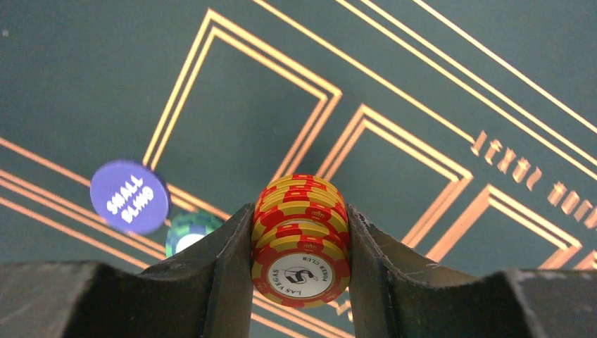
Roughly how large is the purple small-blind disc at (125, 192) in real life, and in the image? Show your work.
Real size ≈ 4.8 cm
Edge pixels: (100, 167), (159, 227)
Size in pixels = √((159 − 100)² + (227 − 167)²) = 84 px
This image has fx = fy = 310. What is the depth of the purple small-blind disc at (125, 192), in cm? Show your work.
Depth = focal length × real size ÷ size in pixels = 310 × 4.8 ÷ 84 = 17.7 cm
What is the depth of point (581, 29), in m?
0.150
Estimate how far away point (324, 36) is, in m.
0.153
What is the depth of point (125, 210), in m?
0.185
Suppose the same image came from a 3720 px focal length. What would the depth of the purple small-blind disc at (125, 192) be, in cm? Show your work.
Depth = focal length × real size ÷ size in pixels = 3720 × 4.8 ÷ 84 = 212.6 cm
